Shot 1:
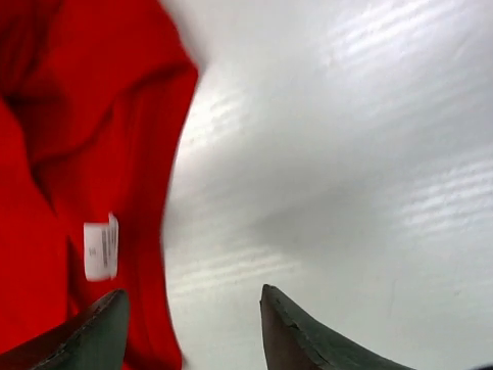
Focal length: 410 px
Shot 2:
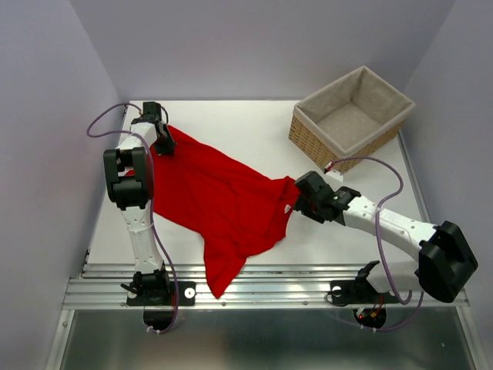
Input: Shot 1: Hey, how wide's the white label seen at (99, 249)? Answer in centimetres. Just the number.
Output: 1.7
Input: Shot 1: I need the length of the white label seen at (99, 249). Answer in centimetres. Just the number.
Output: 3.0
